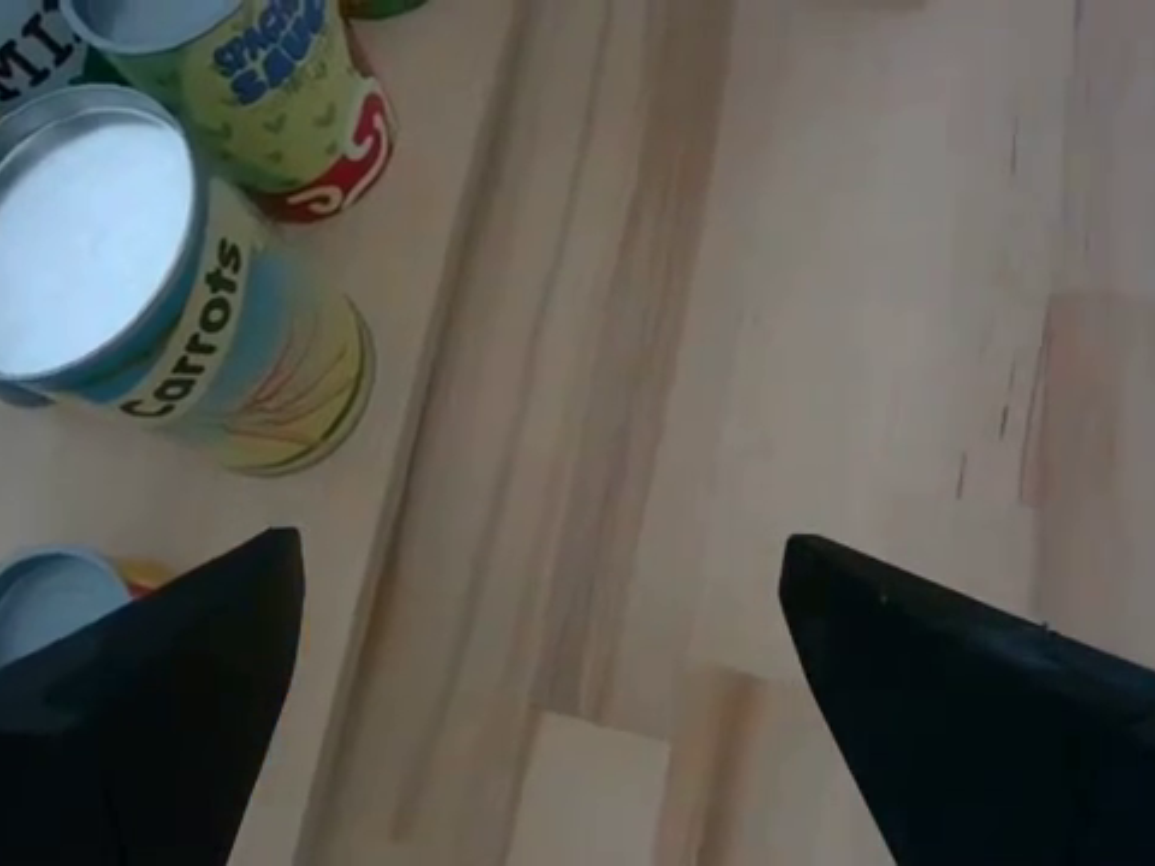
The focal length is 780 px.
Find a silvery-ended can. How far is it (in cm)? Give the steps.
Pixel: (116, 292)
Edges: (108, 411), (199, 171)
Apparent size = sqrt((199 - 108)^2 + (411 - 171)^2) = 257 px
True size: about 5.5 cm
Distance from the camera = focal length * true size / apparent size = 780 * 5.5 / 257 = 16.7 cm
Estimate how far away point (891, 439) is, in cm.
24.7
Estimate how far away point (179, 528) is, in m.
0.247
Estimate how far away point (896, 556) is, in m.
0.238
